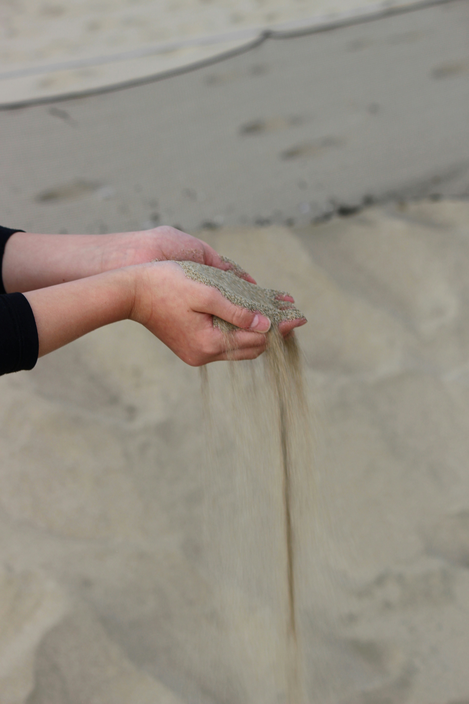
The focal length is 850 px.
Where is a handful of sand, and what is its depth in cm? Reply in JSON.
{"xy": [242, 293], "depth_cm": 81.8}
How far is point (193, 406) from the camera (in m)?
1.037
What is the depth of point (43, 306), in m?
0.715
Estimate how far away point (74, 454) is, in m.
0.976
